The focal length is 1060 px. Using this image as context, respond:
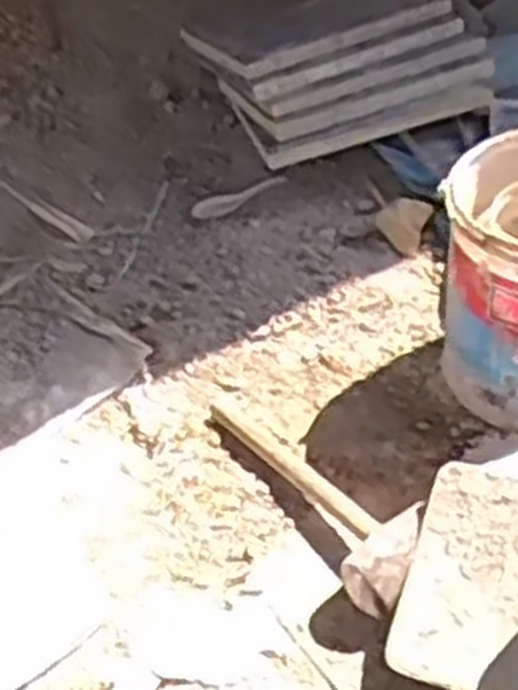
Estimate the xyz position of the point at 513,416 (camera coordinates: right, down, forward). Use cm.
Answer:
(21.8, 6.0, 90.2)

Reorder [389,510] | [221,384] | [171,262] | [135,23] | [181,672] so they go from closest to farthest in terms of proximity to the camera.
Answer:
[181,672]
[389,510]
[221,384]
[171,262]
[135,23]

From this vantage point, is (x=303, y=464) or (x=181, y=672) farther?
(x=303, y=464)

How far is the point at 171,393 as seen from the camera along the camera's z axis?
1.01 m

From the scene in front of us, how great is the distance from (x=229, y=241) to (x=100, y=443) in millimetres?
287

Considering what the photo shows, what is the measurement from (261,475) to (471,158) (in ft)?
1.05

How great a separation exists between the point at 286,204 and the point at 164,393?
27.8 cm

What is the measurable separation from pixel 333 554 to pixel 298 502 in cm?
5.9

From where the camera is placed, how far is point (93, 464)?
38.06 inches

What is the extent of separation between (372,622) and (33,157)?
770 millimetres

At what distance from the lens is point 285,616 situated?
817 mm

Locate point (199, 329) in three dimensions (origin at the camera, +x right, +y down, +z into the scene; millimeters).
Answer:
(-57, -14, 1067)

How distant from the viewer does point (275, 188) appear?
1.19 metres

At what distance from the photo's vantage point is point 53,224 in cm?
123.3

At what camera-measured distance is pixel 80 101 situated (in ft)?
4.57

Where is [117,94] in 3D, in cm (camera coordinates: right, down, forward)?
(-17.1, -30.2, 138.3)

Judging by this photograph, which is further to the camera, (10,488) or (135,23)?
(135,23)

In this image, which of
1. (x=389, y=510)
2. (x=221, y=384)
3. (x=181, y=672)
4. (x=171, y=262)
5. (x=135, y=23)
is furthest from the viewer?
(x=135, y=23)

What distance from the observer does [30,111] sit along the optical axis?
4.581 ft

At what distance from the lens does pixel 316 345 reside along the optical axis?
40.49 inches

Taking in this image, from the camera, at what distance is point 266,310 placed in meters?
1.07

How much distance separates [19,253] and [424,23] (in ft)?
1.66

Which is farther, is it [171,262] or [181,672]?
[171,262]
